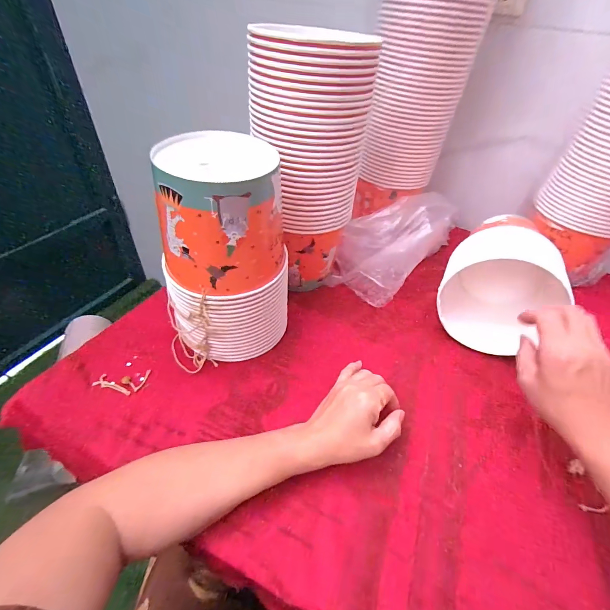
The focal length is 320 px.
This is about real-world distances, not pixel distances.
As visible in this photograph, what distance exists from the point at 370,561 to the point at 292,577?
0.077m

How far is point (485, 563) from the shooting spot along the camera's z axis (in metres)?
0.319

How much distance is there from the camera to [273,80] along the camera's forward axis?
0.408 metres

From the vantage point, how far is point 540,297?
443 millimetres

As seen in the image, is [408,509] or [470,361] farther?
[470,361]

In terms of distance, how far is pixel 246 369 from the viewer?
455mm

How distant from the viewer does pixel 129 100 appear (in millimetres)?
376

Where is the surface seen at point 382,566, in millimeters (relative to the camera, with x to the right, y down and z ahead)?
(76, 254, 308)

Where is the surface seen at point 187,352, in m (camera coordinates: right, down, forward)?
(-0.173, 0.069, 0.465)

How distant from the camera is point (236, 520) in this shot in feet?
1.059

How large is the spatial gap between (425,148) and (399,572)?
0.638 meters

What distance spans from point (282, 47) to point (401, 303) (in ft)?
1.363

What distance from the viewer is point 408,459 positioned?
1.243 ft

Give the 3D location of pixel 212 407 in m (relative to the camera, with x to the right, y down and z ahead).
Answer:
(-0.120, 0.133, 0.408)

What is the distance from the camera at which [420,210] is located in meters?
0.597

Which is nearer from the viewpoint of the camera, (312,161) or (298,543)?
(298,543)

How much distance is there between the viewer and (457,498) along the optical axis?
35.7 cm

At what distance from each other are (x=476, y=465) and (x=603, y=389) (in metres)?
0.163

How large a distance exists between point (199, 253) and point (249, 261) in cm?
5.5

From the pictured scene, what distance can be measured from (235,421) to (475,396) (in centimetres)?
33.4

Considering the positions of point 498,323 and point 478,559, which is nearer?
point 478,559

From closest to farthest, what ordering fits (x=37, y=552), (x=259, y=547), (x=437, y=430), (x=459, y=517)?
(x=37, y=552) < (x=259, y=547) < (x=459, y=517) < (x=437, y=430)

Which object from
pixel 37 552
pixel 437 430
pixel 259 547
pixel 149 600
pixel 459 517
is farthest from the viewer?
pixel 149 600
